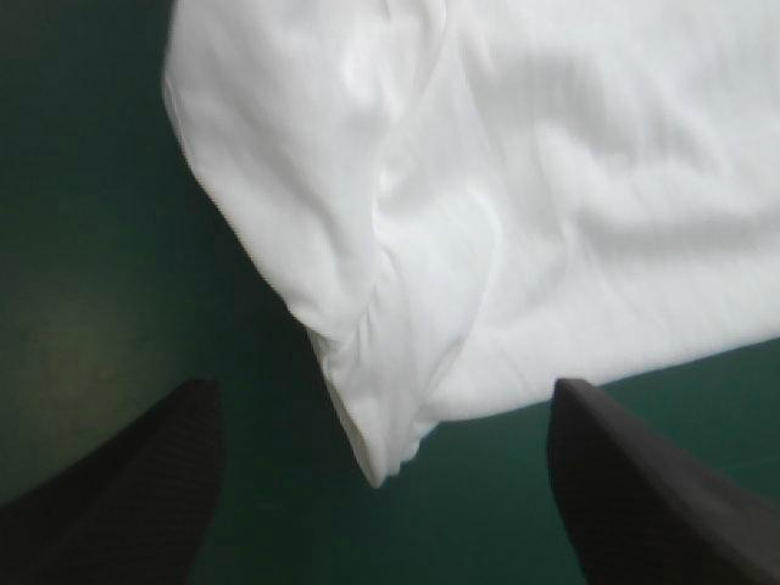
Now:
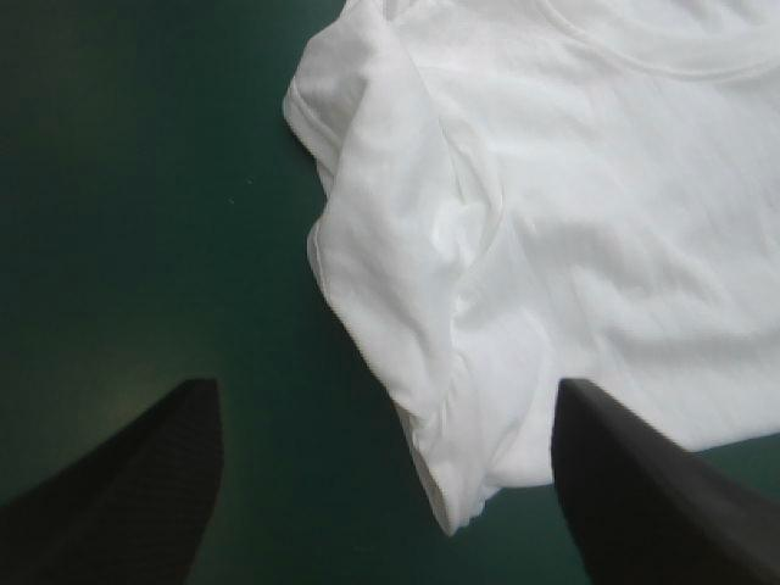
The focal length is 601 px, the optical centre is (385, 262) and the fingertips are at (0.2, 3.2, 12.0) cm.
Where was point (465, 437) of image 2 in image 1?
[392, 362]
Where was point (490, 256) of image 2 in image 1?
[427, 103]
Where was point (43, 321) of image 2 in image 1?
out of view
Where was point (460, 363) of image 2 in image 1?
[385, 263]
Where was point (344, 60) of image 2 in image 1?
out of view
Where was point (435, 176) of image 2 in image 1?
out of view
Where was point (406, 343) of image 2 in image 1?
[309, 234]
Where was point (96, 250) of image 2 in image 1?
out of view
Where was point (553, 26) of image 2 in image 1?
out of view
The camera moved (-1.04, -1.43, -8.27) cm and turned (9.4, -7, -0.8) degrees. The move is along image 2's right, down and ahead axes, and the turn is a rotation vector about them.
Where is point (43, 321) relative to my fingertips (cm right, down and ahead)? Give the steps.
Match in image 1: out of view, so can't triangulate
Depth ≈ 30.6 cm
Right of the camera ≈ -17.2 cm
Down from the camera ≈ 3.0 cm
Offset = (right, down, depth) - fingertips = (-17.2, 3.0, 30.6) - (0.2, 3.2, 12.0) = (-17.4, -0.2, 18.6) cm
If I closed now, would that point be between the fingertips? no
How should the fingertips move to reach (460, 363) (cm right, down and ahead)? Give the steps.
Match in image 1: (385, 263)
Lens distortion: small
Corrected for the turn = (385, 263) rotated by (-9.4, 7, 0.8) degrees = (459, 364)
Disparity in x = 459 - 460 = -1 px, too small to triangulate
Depth ≈ 26.2 cm
Right of the camera = (x - centre x) × depth / focal length = (460 - 385) × 26.2 / 601 = 3.3 cm
Down from the camera = (y - centre y) × depth / focal length = (363 - 262) × 26.2 / 601 = 4.4 cm
Offset = (right, down, depth) - fingertips = (3.3, 4.4, 26.2) - (0.2, 3.2, 12.0) = (3.1, 1.2, 14.2) cm
If I closed now, would that point be between the fingertips? no
